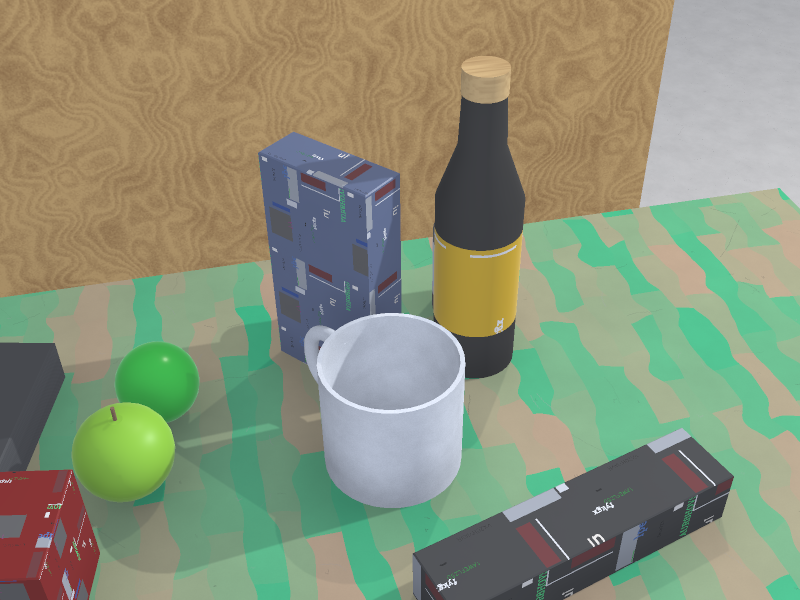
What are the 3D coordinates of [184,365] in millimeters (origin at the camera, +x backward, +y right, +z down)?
(-658, -145, 44)

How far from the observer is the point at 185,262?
1.143 meters

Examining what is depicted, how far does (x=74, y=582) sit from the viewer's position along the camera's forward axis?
21.42 inches

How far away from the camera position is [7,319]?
0.770m

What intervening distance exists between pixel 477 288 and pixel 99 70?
1.728 ft

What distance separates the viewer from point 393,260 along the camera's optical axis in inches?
25.27

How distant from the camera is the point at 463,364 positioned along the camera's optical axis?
1.963ft

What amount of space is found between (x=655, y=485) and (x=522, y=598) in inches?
4.28

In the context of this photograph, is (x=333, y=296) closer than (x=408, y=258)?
Yes

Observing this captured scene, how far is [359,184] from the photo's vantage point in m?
0.597

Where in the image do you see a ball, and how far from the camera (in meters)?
(158, 379), 0.644 meters

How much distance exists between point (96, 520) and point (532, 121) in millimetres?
710

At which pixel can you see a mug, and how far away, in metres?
(389, 379), 0.671 metres

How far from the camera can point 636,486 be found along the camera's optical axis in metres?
0.580

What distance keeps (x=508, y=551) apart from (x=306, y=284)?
23.4 cm

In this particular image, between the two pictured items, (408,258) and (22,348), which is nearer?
(22,348)

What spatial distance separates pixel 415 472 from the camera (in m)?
0.602

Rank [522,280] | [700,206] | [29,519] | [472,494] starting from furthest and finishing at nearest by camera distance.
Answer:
[700,206] → [522,280] → [472,494] → [29,519]

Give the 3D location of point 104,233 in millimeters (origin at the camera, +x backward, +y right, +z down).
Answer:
(-1095, -332, -75)
